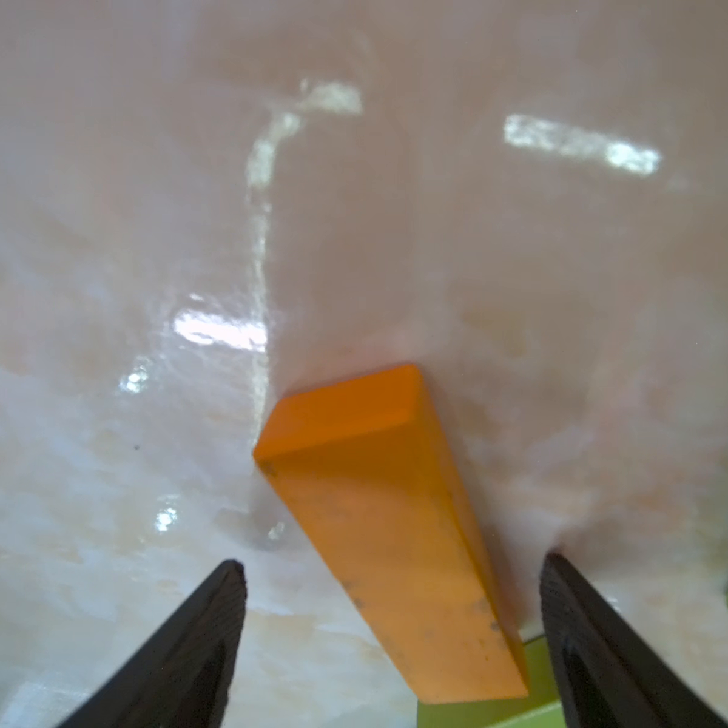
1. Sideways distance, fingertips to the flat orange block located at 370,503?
Best guess: 3mm to the left.
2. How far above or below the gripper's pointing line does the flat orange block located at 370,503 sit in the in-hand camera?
A correction of 37mm up.
